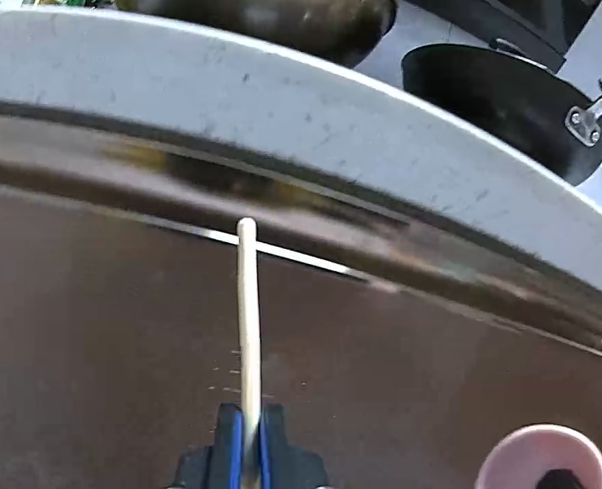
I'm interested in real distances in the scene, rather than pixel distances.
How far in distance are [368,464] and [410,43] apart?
29.70 inches

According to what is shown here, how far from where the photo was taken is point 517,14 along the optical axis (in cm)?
67.0

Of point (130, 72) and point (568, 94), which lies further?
point (568, 94)

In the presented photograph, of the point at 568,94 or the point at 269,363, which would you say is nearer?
the point at 269,363

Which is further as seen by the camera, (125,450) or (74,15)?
(125,450)

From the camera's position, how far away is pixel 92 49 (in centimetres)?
13.8

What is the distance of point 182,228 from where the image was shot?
0.546 feet

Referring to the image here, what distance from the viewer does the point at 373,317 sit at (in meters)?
0.191

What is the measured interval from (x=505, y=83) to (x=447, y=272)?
1.087 feet

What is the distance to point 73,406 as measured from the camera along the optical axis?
17.3 centimetres

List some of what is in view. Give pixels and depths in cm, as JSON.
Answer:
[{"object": "upright wooden chopstick", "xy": [249, 323], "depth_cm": 12.2}]

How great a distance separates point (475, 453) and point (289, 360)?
14.7 cm

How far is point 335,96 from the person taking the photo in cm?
16.0

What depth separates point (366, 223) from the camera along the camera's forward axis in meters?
0.180

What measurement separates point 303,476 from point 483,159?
0.509 feet

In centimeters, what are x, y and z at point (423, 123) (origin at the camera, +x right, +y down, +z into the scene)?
(5.3, -5.2, 16.9)

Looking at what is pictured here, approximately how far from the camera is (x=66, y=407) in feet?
0.566

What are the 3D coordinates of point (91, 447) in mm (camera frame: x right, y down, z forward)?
(-108, 103, 179)
